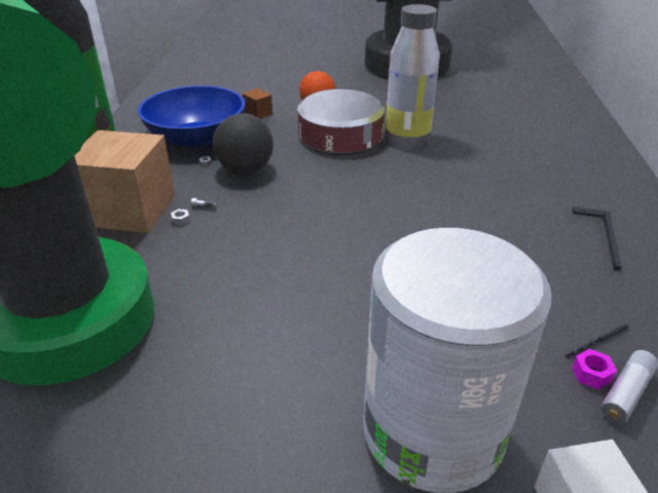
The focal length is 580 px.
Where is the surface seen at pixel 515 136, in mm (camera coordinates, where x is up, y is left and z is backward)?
(112, -190, -591)

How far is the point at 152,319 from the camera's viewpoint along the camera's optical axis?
0.38 meters

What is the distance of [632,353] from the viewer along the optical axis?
34.3cm

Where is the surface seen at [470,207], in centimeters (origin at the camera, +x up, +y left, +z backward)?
(3.2, -11.8, -48.4)

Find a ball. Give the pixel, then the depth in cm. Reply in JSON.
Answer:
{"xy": [243, 144], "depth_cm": 49.1}

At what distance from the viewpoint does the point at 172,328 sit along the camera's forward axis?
0.37 metres

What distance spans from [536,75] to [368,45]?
213 mm

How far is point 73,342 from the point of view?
31.9 cm

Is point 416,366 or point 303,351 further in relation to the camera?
point 303,351

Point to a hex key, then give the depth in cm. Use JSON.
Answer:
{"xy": [608, 231], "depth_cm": 45.0}

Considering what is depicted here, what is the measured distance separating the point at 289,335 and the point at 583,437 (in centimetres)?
17.6

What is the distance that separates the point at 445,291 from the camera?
0.23 meters

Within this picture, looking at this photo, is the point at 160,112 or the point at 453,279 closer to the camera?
the point at 453,279

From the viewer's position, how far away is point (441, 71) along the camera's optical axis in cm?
71.2

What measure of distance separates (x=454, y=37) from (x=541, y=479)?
2.330ft

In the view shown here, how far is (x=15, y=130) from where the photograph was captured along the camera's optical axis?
25.6 cm

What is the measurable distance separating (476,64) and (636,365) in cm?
52.6

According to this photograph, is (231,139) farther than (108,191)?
Yes

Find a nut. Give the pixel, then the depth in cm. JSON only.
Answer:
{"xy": [597, 364], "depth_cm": 34.2}

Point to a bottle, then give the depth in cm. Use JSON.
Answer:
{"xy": [412, 80], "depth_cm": 52.1}

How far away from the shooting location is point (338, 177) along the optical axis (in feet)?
1.72
